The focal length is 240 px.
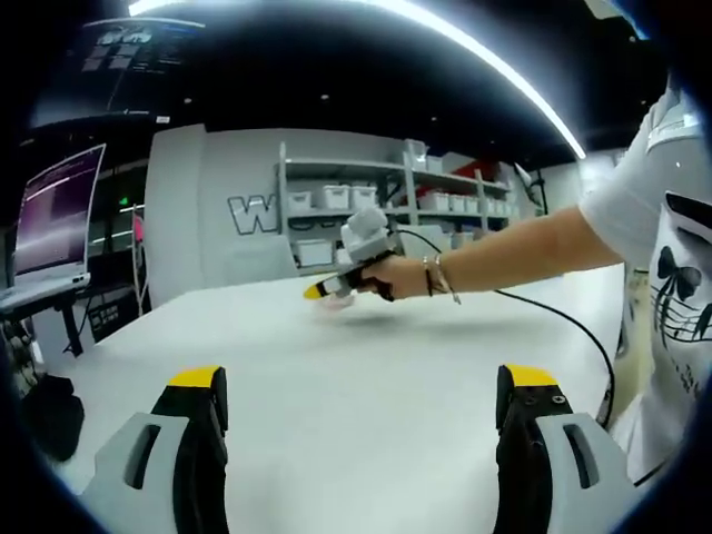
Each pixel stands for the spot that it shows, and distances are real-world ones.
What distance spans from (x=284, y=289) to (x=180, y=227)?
7.107 ft

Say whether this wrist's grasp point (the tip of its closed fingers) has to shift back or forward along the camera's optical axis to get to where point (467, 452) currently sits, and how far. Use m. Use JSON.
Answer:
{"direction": "back", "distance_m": 0.027}

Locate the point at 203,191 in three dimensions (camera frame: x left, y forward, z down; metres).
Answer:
(1.903, 2.295, -0.904)

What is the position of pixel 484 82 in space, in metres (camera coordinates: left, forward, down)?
(-1.601, 2.010, -2.359)

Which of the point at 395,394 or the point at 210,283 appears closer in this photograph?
the point at 395,394

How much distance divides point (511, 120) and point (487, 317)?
13.838 feet

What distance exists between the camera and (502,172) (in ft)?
13.122

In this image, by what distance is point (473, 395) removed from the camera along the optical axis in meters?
0.154

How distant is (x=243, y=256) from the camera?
133.1cm

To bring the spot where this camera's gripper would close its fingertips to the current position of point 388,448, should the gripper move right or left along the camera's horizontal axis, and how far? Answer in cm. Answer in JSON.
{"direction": "right", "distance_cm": 2.1}

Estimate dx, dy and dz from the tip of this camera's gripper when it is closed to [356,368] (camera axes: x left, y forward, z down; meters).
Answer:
(0.001, 0.107, 0.057)

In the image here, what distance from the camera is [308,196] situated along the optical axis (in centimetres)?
244.0

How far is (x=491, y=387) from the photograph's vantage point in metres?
0.158

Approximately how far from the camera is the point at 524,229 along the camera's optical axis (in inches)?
10.26

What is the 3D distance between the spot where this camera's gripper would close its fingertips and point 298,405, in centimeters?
9.3

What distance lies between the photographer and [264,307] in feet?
1.795

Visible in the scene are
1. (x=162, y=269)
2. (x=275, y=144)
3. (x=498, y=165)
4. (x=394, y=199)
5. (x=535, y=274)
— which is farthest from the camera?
(x=498, y=165)

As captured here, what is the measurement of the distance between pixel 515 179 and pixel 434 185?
8.870ft

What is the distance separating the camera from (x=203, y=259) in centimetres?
232.4

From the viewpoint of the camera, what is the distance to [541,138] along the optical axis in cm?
310.3

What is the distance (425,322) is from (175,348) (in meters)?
0.404

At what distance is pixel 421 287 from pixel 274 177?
2.951m

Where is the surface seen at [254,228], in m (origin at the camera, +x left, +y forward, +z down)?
(1.293, 2.657, -0.463)

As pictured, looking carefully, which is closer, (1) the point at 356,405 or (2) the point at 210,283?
(1) the point at 356,405

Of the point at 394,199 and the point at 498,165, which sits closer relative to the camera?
the point at 394,199

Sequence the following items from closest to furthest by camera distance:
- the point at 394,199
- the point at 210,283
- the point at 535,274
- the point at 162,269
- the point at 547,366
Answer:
the point at 547,366, the point at 535,274, the point at 162,269, the point at 210,283, the point at 394,199

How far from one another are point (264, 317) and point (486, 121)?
13.671 ft
